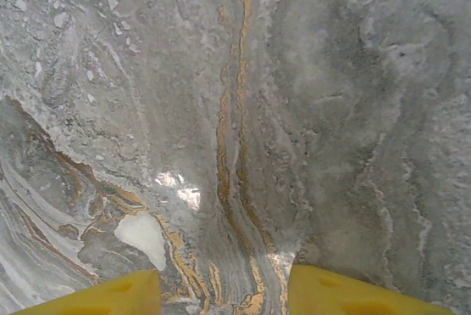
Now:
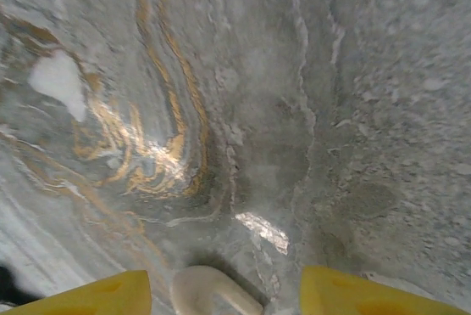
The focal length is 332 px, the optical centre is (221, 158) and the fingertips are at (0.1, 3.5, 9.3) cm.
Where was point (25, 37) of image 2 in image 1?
[113, 197]
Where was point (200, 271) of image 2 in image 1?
out of view
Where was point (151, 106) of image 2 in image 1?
[230, 266]
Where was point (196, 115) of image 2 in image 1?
[276, 279]
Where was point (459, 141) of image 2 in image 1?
out of view
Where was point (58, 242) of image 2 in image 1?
out of view
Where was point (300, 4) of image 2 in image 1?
[383, 196]
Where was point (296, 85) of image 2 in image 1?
[381, 265]
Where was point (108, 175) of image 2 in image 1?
out of view
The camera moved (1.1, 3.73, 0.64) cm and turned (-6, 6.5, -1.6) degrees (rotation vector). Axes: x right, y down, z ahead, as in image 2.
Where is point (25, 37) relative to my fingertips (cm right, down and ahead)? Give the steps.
In image 1: (113, 197)
Lens distortion: small
With the camera's turn undone = (113, 197) rotated by (6, -6.5, 1.6) degrees = (70, 159)
Shift in y = 159 - 37 = 122 px
Pixels from centre = 159 - 158 = 1 px
Depth = (focal length * move down - pixels from centre * move ahead) / shift = (332 * 3.73 - 1 * 0.64) / 122 = (1238.36 - 0.64) / 122 = 1237.72 / 122 = 10.1 cm
Right of the camera = (x - centre x) * depth / focal length = (25 - 221) * 10.1 / 332 = -6.0 cm
Down from the camera = (y - centre y) * depth / focal length = (37 - 158) * 10.1 / 332 = -3.7 cm
From the fingertips = (right, down, depth) - fingertips = (-6.0, -3.7, 10.1) - (0.1, 3.5, 9.3) = (-6.1, -7.2, 0.8) cm
Between the fingers? no
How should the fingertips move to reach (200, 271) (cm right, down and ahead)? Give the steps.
In image 1: out of view, so can't triangulate
Depth by eye ≈ 11.2 cm
Right of the camera = (x - centre x) * depth / focal length = (200 - 221) * 11.2 / 332 = -0.7 cm
Down from the camera = (y - centre y) * depth / focal length = (271 - 158) * 11.2 / 332 = 3.8 cm
From the fingertips = (right, down, depth) - fingertips = (-0.7, 3.8, 11.2) - (0.1, 3.5, 9.3) = (-0.8, 0.3, 1.9) cm
Between the fingers? no
